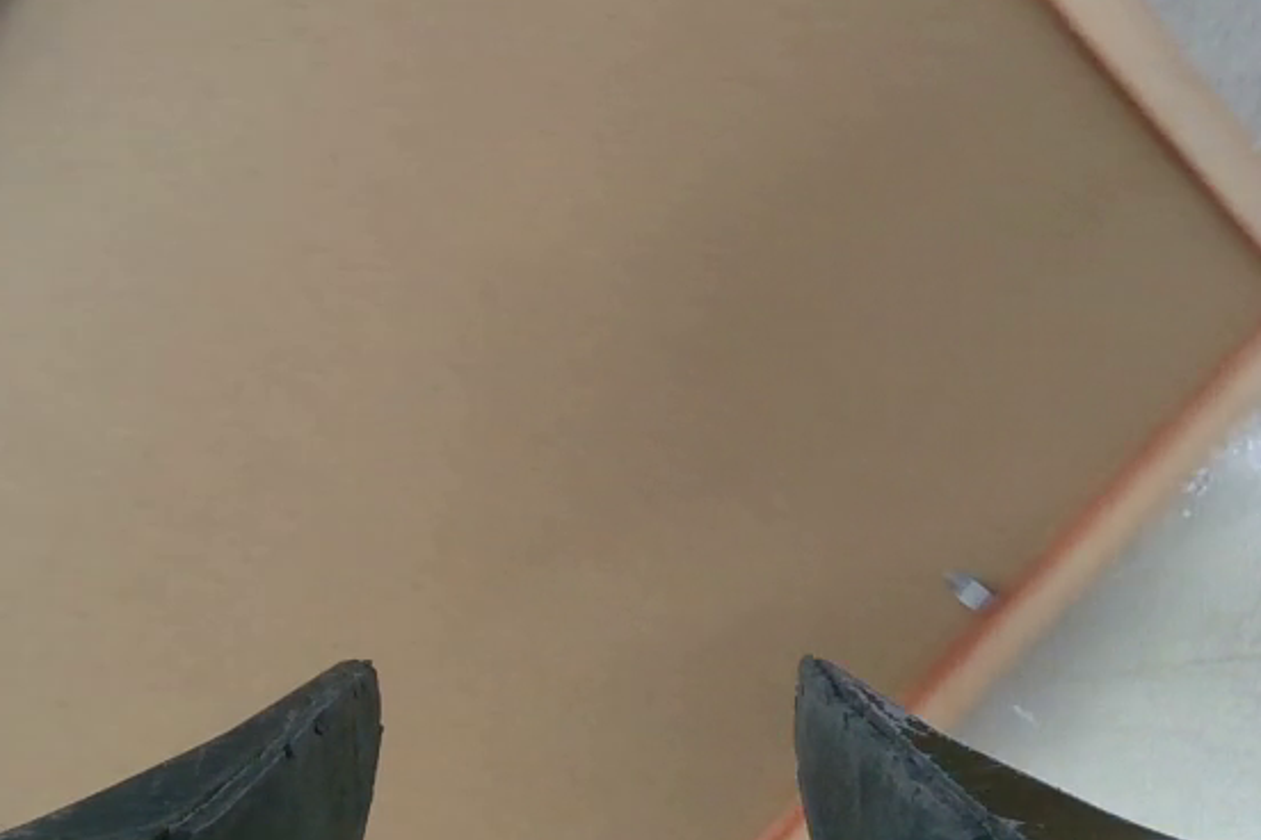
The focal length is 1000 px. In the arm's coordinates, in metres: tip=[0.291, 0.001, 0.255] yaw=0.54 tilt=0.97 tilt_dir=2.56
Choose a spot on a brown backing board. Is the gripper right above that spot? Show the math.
Brown backing board: at (492, 318)
Spot straight below the gripper: (917, 606)
Gap right in the image ≈ -0.081 m
Gap up in the image ≈ 0.080 m
Image right, in the arm's axes = (cos(yaw), sin(yaw)) = (cos(0.54), sin(0.54)) = (0.858, 0.514)
Image up, in the arm's axes = (-sin(yaw), cos(yaw)) = (-0.514, 0.858)
Move = gap right × image right + gap up × image up = -0.081 × (0.858, 0.514) + 0.080 × (-0.514, 0.858) = (-0.111, 0.027) m
New position = tip + move = (0.291, 0.001) + (-0.111, 0.027) = (0.180, 0.028) m
Length of the move = √((-0.111)² + 0.027²) = 0.114 m
Lined up (within 0.02 m)? 0.114 ≥ 0.02, so no
